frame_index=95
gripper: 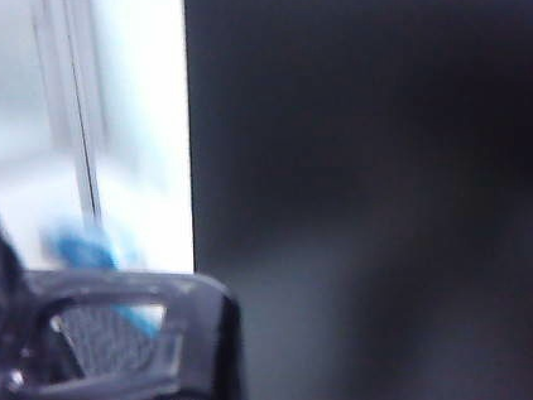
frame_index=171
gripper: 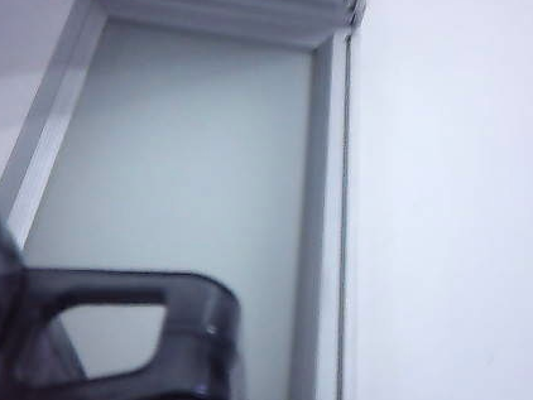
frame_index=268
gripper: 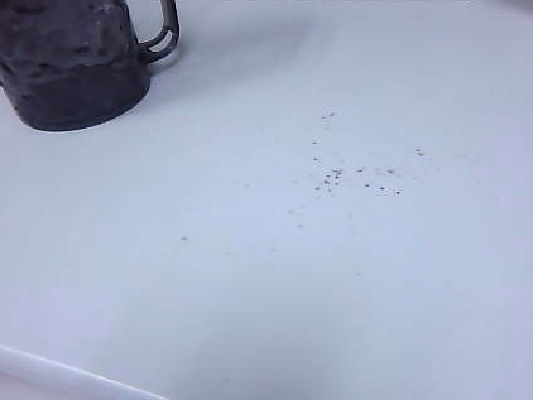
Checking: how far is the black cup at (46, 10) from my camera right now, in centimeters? 26.5 centimetres
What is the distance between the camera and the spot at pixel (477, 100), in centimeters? 26.6 centimetres
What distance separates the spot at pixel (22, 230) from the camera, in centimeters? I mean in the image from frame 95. 81.4 centimetres
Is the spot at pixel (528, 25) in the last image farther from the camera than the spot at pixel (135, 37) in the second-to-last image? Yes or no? No
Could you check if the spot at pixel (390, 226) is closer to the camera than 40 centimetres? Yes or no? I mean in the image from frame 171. No
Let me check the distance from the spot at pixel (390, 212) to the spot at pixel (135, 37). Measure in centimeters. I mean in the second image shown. 34.1 centimetres
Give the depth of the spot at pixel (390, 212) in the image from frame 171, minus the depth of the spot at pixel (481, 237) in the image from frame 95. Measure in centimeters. 38.9 centimetres
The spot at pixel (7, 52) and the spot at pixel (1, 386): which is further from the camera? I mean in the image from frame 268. The spot at pixel (7, 52)
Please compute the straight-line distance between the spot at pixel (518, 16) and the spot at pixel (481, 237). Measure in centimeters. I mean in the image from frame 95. 6.8 centimetres
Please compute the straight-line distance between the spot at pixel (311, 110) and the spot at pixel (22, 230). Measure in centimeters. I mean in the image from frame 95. 69.2 centimetres
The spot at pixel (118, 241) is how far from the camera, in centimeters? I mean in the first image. 84.1 centimetres
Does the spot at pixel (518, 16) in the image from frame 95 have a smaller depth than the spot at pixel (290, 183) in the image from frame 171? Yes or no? Yes
